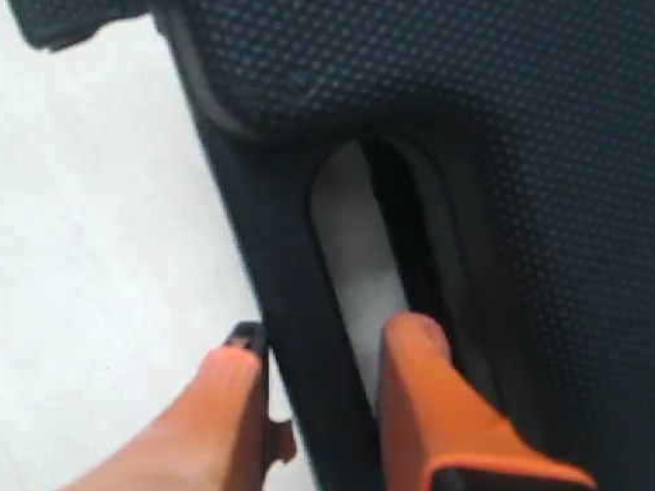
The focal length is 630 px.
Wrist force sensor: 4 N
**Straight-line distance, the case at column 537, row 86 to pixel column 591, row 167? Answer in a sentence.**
The vector from the case at column 537, row 86 to pixel column 591, row 167 has a length of 18 millimetres.

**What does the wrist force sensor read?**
The wrist force sensor reads 4 N.

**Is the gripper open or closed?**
The gripper is open, with its two fingers on either side of a black bar.

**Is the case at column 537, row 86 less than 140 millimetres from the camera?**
yes

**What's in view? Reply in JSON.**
["black textured object with a handle slot", "two orange gripper fingers", "pale plain surface"]

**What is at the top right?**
A black, dimpled-textured surface

